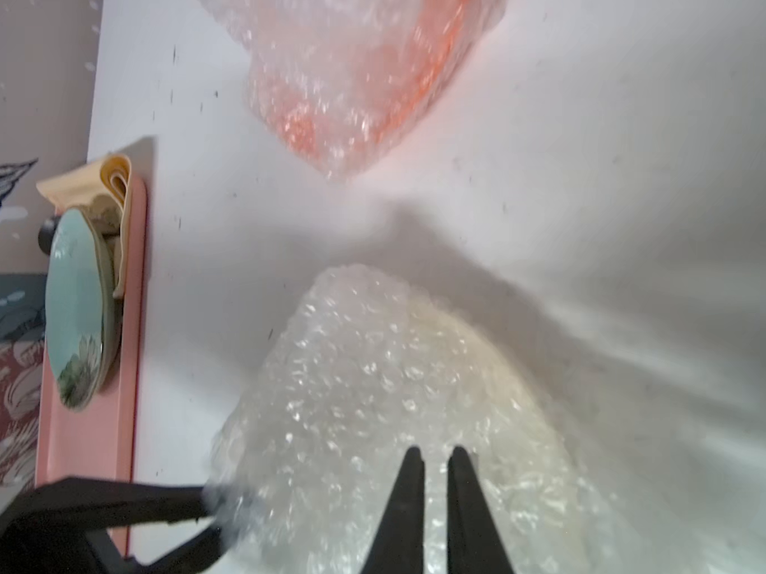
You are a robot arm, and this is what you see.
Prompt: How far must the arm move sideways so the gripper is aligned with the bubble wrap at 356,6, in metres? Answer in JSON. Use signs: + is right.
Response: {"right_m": -0.033}

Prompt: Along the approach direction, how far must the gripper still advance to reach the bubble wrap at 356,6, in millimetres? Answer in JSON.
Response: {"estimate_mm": 118}

